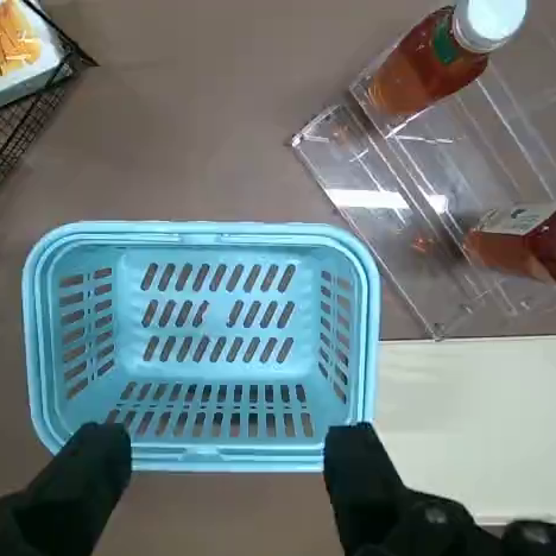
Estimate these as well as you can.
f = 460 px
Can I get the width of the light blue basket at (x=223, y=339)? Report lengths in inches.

12.5 in

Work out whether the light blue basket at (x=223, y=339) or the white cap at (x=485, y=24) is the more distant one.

The light blue basket

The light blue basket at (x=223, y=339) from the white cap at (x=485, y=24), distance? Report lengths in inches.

17.0 in

